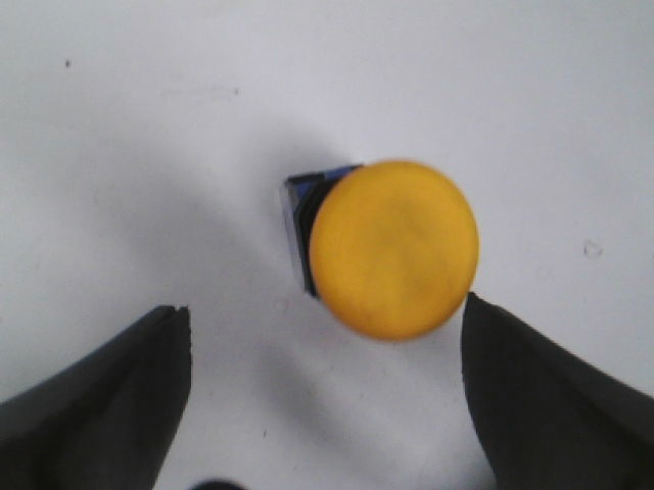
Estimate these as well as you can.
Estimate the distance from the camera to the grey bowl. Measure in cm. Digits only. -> grey bowl not visible
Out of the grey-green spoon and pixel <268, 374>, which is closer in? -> not in frame
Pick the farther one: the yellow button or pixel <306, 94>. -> pixel <306, 94>
